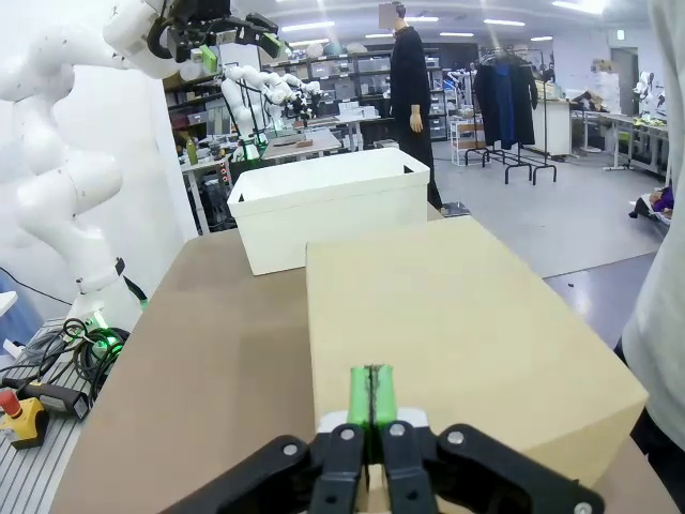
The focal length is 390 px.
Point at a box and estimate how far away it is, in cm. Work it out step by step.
Position in the image: (336, 197)
Edge pixels: (238, 226), (426, 189)
Size in the image = √((426 − 238)² + (226 − 189)²) = 192 px
Real size ≈ 32.8 cm
Distance from the camera = focal length × real size ÷ size in the image = 390 × 32.8 ÷ 192 = 66.6 cm
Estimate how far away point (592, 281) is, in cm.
204.8
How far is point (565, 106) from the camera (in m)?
4.123
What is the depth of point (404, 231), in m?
0.465
